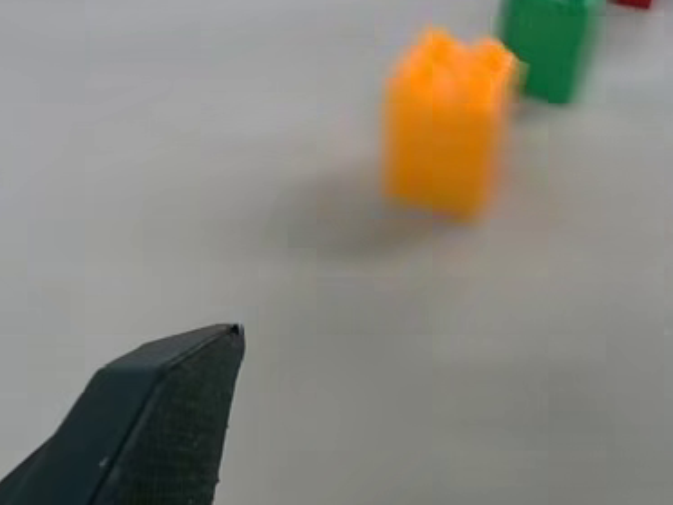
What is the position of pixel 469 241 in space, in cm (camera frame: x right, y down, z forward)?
(4.0, -0.3, 21.0)

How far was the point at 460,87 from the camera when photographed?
205 millimetres

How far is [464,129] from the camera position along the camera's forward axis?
0.204m

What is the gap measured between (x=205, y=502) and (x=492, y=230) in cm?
14.7

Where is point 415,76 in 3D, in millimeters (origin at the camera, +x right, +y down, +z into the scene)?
(23, -51, 210)

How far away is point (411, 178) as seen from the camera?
220 mm

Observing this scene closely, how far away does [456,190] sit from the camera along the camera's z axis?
215 millimetres

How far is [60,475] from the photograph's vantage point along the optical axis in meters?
0.065

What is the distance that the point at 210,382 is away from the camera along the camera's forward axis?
0.091 metres

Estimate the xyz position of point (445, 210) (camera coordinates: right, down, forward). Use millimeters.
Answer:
(34, -13, 220)

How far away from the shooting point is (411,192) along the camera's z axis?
22.3 cm

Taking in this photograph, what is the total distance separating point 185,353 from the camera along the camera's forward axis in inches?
3.31

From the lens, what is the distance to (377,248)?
0.688 ft
